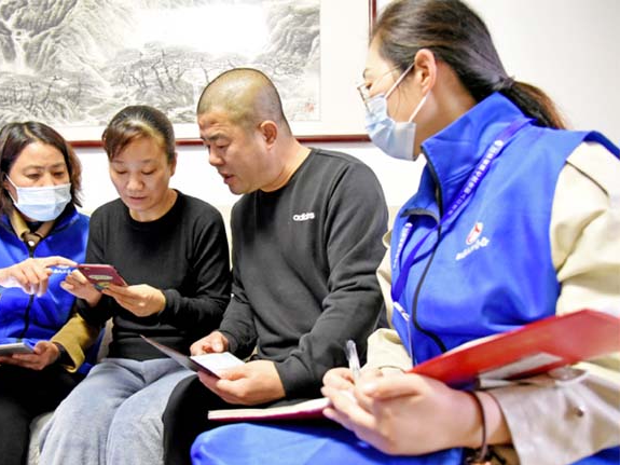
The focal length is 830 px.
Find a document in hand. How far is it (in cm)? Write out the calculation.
Location: (527, 349)
Edge pixels: (413, 372), (618, 327)
Size in pixels = sqrt((618 - 413)^2 + (372 - 327)^2) = 210 px
True size: about 23.7 cm
Depth = focal length * true size / size in pixels = 830 * 23.7 / 210 = 93.7 cm
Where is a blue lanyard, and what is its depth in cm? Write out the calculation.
Location: (454, 204)
Edge pixels: (391, 292), (523, 118)
Size in pixels = sqrt((523 - 391)^2 + (292 - 118)^2) = 218 px
True size: about 30.8 cm
Depth = focal length * true size / size in pixels = 830 * 30.8 / 218 = 117.3 cm
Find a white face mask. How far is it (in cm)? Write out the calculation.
Location: (390, 127)
Edge pixels: (384, 94), (399, 158)
Size in pixels = sqrt((399 - 384)^2 + (158 - 94)^2) = 66 px
True size: about 10.5 cm
Depth = focal length * true size / size in pixels = 830 * 10.5 / 66 = 132.0 cm
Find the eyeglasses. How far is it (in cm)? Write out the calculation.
Location: (367, 86)
Edge pixels: (359, 96), (412, 67)
Size in pixels = sqrt((412 - 359)^2 + (96 - 67)^2) = 60 px
True size: about 9.8 cm
Depth = focal length * true size / size in pixels = 830 * 9.8 / 60 = 135.6 cm
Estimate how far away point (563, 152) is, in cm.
109.1
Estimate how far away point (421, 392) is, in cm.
97.8
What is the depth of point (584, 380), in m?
1.000
